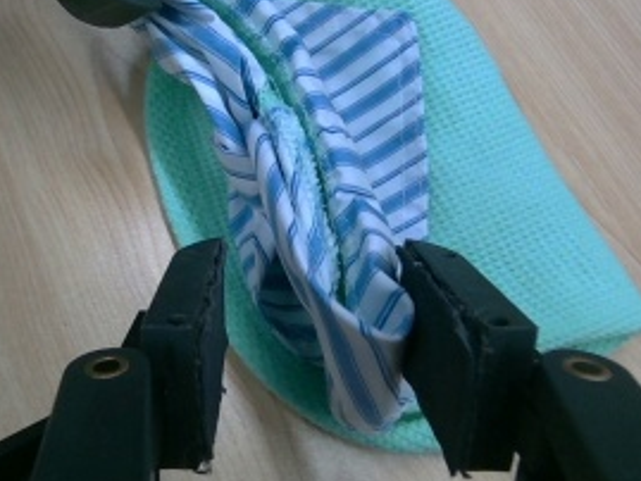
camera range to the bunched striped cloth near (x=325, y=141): 11.1 centimeters
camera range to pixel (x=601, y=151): 20.4 centimeters
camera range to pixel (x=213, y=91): 11.9 centimeters
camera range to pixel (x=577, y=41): 22.5 centimeters
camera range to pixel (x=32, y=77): 15.6 centimeters
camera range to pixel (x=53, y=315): 13.1 centimeters
